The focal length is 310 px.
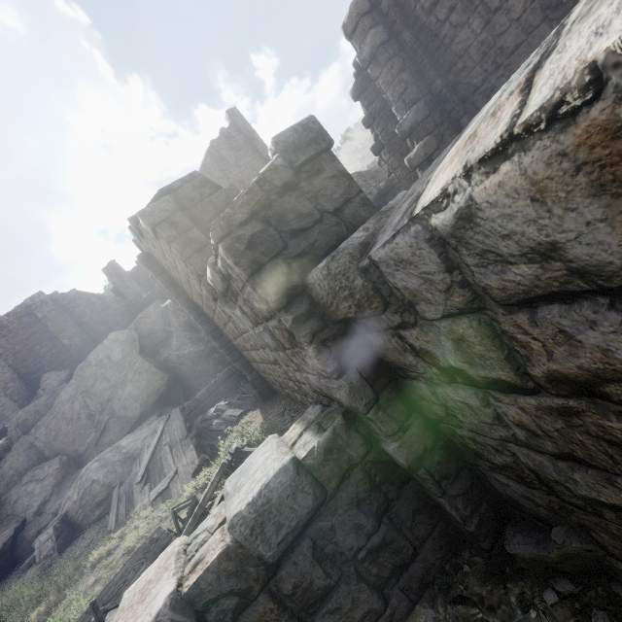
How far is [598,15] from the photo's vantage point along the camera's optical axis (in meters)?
0.70

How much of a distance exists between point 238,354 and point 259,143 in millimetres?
29560

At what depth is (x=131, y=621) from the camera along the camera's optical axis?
2.14 meters

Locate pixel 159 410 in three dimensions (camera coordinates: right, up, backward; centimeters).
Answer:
(-907, -598, -1867)

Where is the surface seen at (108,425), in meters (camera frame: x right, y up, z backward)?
(-12.09, -6.82, -18.56)

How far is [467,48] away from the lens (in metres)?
8.47

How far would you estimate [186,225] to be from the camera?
21.1 ft

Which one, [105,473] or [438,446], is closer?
[438,446]

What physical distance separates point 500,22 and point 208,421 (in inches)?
586

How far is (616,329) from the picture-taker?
0.93 metres

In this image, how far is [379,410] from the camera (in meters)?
2.43

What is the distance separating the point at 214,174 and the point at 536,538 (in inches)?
1354

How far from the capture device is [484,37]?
8.08 m

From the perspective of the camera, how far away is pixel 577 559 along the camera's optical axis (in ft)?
6.73

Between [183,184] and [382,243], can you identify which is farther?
[183,184]

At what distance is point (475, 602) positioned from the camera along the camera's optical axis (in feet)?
7.96

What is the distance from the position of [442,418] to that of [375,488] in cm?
94

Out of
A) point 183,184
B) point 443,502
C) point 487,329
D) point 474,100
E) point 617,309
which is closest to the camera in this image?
point 617,309

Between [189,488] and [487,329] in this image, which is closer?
[487,329]

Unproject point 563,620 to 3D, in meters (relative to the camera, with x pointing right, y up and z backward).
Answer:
(1.66, -2.04, -2.05)

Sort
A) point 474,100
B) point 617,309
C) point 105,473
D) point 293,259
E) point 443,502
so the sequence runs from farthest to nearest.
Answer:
1. point 105,473
2. point 474,100
3. point 443,502
4. point 293,259
5. point 617,309

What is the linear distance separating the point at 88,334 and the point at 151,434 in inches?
564

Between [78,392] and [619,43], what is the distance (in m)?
25.1
